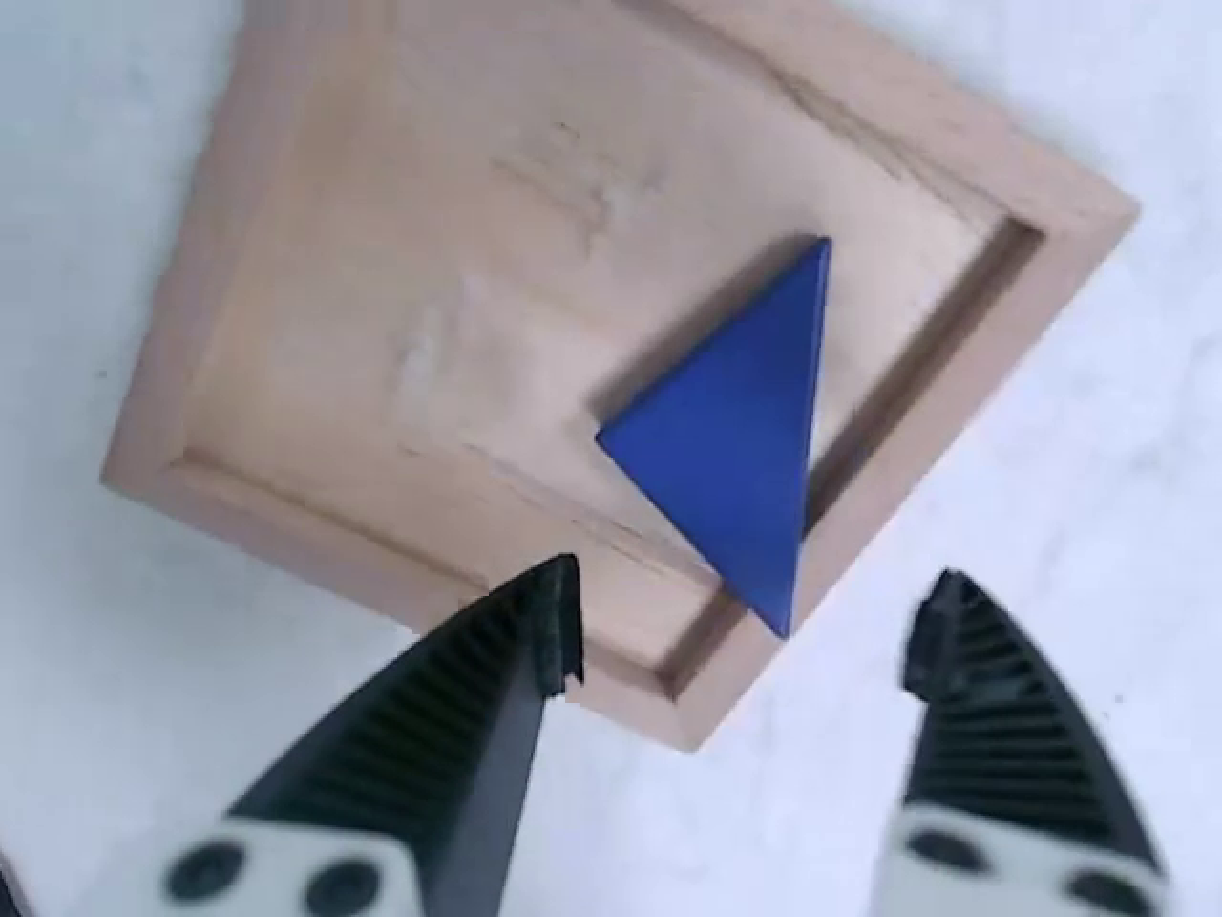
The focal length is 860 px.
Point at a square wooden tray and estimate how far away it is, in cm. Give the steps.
Position in the image: (270, 287)
Opposite edges: (212, 126), (935, 460)
Span in the image = √((935 - 212)² + (460 - 126)²) = 796 px
True span ≈ 12.4 cm
Depth = focal length × true span / span in the image = 860 × 12.4 / 796 = 13.4 cm
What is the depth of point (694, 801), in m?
0.197
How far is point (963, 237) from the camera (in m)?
0.130
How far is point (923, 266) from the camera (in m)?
0.132
